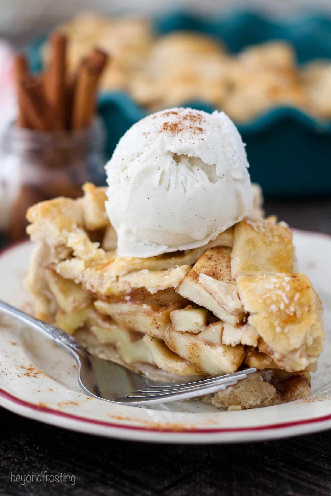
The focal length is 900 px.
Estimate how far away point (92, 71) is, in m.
0.498
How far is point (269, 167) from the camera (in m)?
0.599
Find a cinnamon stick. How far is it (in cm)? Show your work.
Location: (56, 80)
Edges: (55, 32), (56, 129)
Size in the image = √((56 − 55)² + (129 − 32)²) = 97 px
True size ≈ 5.5 cm
Depth = focal length × true size / size in the image = 900 × 5.5 / 97 = 51.0 cm
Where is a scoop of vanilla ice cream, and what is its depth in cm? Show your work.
Location: (177, 182)
Edges: (117, 251), (232, 123)
Size in the image = √((232 − 117)² + (251 − 123)²) = 172 px
True size ≈ 6.7 cm
Depth = focal length × true size / size in the image = 900 × 6.7 / 172 = 35.1 cm
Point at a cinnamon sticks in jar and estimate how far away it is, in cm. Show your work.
Location: (52, 128)
Edges: (22, 237), (67, 39)
Size in the image = √((67 − 22)² + (237 − 39)²) = 203 px
True size ≈ 11.6 cm
Depth = focal length × true size / size in the image = 900 × 11.6 / 203 = 51.4 cm
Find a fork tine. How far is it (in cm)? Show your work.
Location: (176, 394)
Edges: (120, 402), (243, 377)
Size in the image = √((243 − 120)² + (402 − 377)²) = 126 px
True size ≈ 4.5 cm
Depth = focal length × true size / size in the image = 900 × 4.5 / 126 = 32.1 cm
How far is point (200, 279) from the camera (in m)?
0.335
